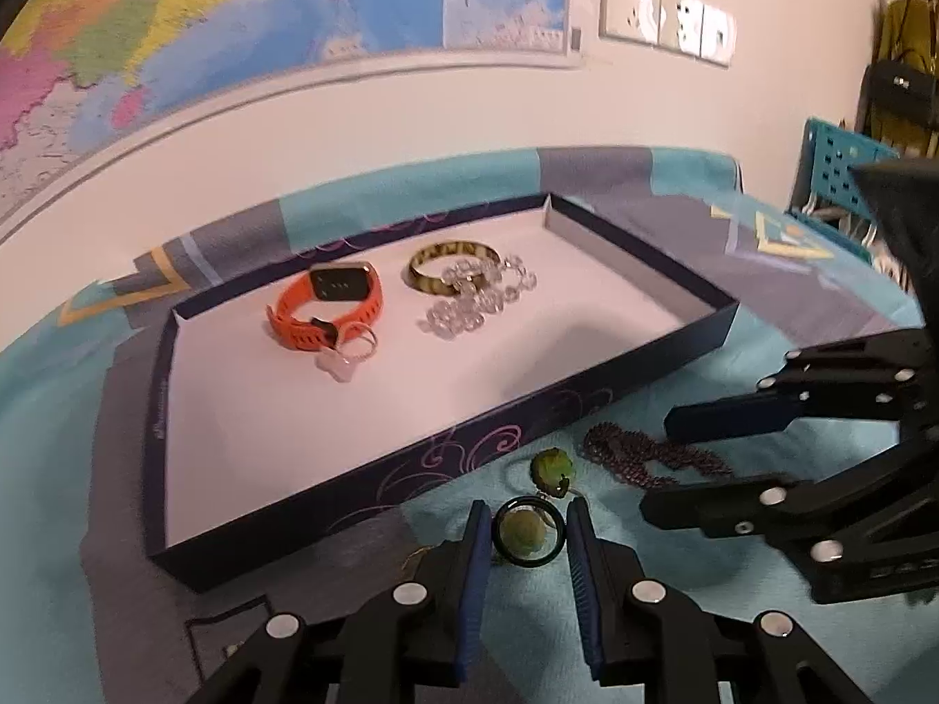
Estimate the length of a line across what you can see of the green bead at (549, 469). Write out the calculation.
True span ≈ 1.8 cm
Edge pixels: (531, 461), (572, 480)
Apparent span = sqrt((572 - 531)^2 + (480 - 461)^2) = 45 px
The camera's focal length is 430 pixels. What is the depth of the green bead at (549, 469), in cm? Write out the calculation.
Depth = focal length * true span / apparent span = 430 * 1.8 / 45 = 17.2 cm
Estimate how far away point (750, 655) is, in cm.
6.2
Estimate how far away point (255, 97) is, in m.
0.217
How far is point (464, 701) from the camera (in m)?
0.107
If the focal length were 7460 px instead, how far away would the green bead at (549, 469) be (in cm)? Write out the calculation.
Depth = focal length * true span / apparent span = 7460 * 1.8 / 45 = 298.4 cm
